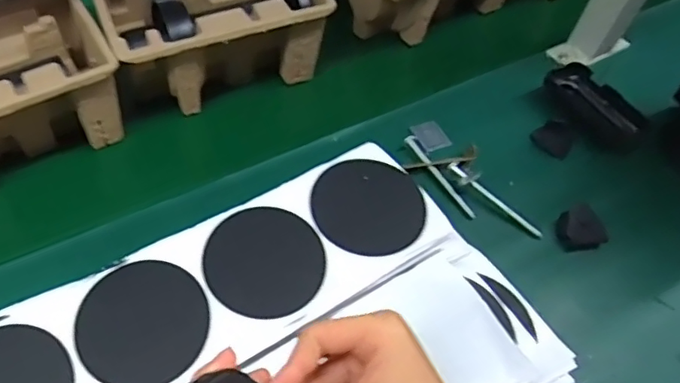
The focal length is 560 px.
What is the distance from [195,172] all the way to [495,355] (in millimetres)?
396

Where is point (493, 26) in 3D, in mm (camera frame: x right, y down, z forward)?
(193, -214, 744)

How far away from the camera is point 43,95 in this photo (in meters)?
0.452

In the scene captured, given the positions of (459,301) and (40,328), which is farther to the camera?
(459,301)

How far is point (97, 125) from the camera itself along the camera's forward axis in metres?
0.517

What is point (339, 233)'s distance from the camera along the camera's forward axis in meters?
0.448

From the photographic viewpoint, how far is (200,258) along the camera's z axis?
42.3 centimetres

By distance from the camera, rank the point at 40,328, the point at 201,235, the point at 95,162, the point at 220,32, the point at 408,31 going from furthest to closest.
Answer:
the point at 408,31, the point at 95,162, the point at 220,32, the point at 201,235, the point at 40,328

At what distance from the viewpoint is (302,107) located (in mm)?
683

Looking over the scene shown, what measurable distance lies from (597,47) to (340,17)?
29.2 centimetres

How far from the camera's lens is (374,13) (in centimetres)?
64.4

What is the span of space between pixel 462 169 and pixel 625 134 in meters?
0.189

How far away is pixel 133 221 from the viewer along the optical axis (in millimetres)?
504

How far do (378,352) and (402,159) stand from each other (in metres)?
0.306

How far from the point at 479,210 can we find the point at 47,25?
1.481 ft

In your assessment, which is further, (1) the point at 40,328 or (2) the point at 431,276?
(2) the point at 431,276

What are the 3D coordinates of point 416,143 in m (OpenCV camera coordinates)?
(0.074, -0.049, 0.577)

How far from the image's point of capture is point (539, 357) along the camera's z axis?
0.451 metres

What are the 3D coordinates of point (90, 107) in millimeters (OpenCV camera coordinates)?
(-237, -79, 497)

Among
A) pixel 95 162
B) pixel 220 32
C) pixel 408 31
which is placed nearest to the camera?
pixel 220 32

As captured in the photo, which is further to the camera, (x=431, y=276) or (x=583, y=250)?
(x=583, y=250)

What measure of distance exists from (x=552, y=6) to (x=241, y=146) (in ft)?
1.497

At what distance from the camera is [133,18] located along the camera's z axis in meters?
0.572
